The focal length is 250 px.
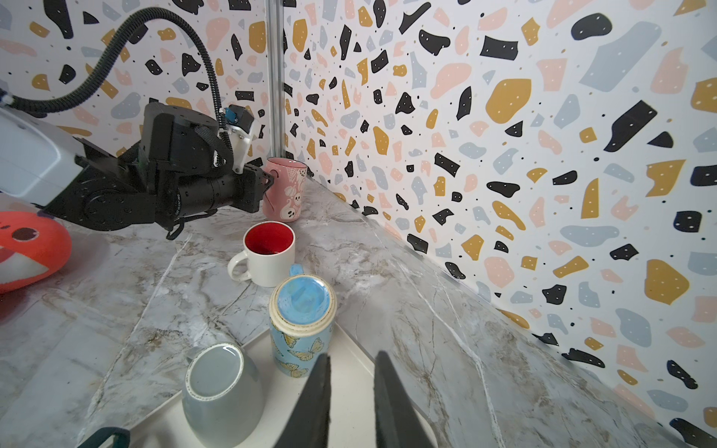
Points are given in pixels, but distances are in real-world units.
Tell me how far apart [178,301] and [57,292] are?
177mm

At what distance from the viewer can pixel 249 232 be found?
17.39 inches

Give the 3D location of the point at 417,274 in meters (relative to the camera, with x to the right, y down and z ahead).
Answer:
(0.137, 0.104, 0.536)

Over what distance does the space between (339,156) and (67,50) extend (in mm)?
533

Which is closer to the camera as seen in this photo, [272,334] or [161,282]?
[272,334]

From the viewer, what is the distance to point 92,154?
0.245 m

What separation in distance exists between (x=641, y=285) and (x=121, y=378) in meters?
0.729

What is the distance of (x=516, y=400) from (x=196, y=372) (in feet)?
1.434

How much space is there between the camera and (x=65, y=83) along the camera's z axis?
1.483 ft

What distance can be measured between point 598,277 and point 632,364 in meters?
0.147

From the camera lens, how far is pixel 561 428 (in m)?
0.361

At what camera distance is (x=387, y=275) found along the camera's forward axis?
0.521m

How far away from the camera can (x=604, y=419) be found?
1.243ft

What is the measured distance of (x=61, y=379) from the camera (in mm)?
312

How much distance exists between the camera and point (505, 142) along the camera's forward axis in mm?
420

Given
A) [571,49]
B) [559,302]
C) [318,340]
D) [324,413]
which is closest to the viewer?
[324,413]

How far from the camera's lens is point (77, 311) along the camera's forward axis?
0.374 m

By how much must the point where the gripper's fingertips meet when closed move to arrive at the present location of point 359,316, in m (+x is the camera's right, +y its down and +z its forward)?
(0.010, 0.103, 0.346)

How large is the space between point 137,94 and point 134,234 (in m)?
0.277

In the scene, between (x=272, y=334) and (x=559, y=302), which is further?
(x=559, y=302)

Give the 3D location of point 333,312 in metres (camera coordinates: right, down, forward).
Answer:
(-0.024, 0.104, 0.310)

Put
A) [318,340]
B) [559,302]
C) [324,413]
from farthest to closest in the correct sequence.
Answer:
[559,302] > [318,340] > [324,413]

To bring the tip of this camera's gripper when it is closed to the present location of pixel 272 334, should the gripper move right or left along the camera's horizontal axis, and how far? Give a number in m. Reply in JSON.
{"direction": "left", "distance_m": 0.102}

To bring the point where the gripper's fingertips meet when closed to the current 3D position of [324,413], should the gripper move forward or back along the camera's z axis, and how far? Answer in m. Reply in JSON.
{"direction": "back", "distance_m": 0.020}

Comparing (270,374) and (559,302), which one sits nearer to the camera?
(270,374)

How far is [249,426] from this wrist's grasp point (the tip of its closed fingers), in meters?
0.283

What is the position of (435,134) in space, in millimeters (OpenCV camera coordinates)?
(161, -160, 491)
